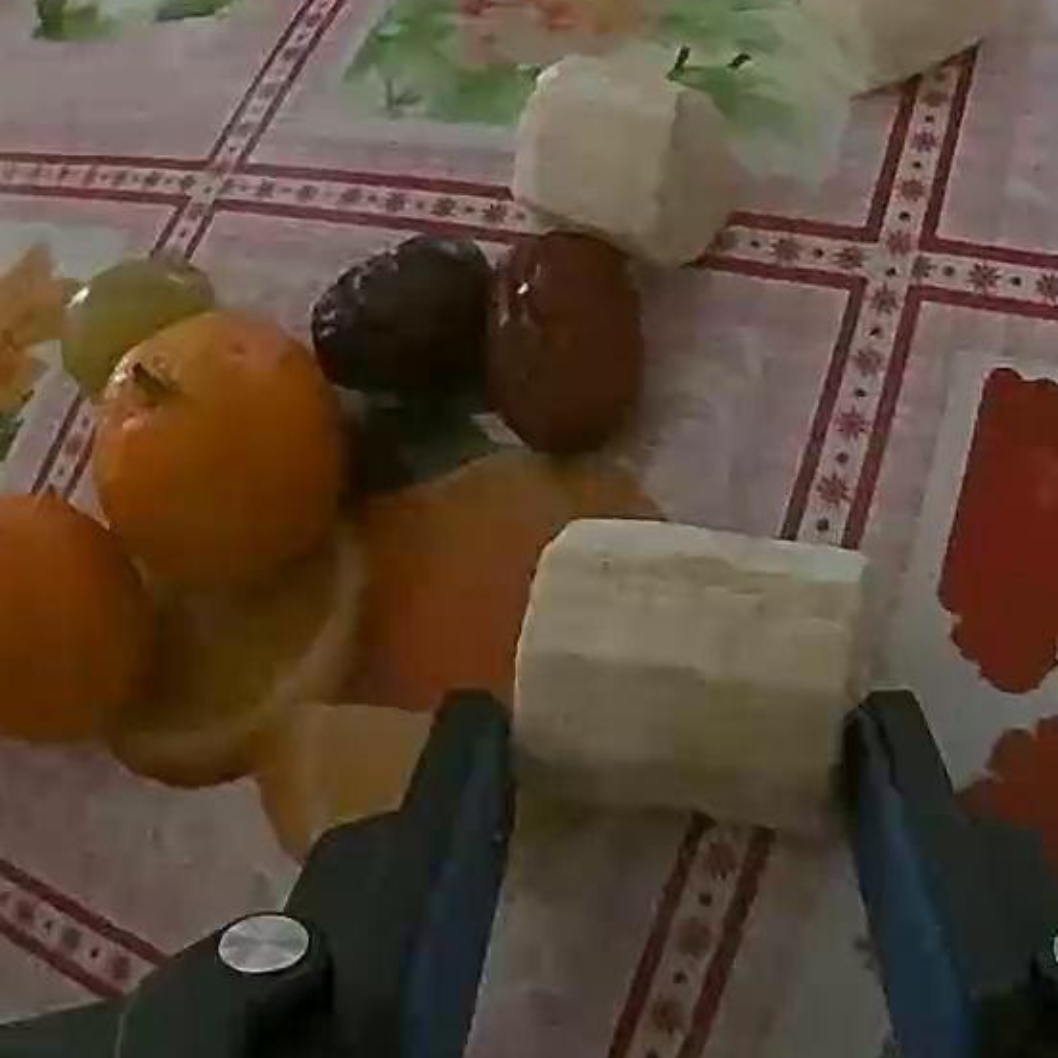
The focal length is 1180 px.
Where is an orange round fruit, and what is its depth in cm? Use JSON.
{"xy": [221, 428], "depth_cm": 13.9}
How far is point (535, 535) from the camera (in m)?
0.152
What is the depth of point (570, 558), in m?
0.119
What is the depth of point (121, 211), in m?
0.203
